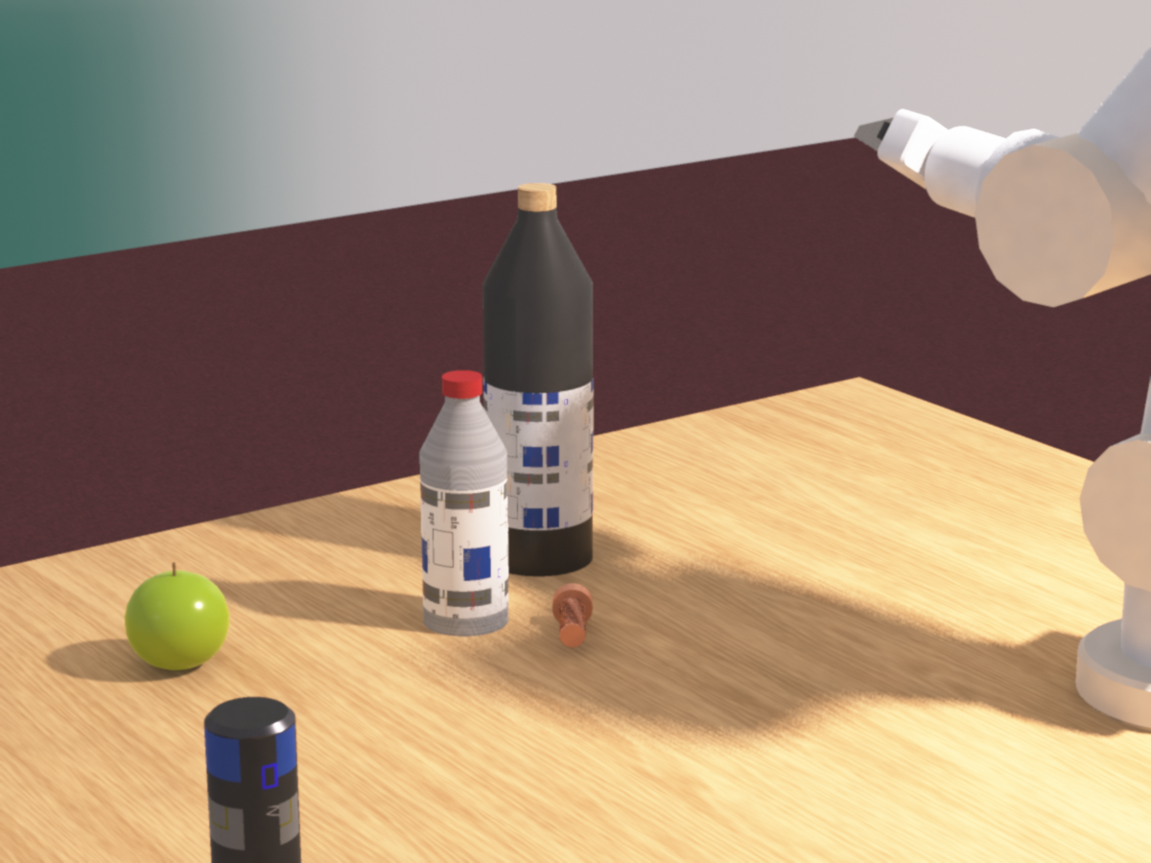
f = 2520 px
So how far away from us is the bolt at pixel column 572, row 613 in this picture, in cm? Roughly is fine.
190 centimetres.
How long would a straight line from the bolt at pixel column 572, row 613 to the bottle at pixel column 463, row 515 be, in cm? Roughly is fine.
11 centimetres.
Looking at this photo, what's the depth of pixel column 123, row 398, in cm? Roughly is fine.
527 centimetres.
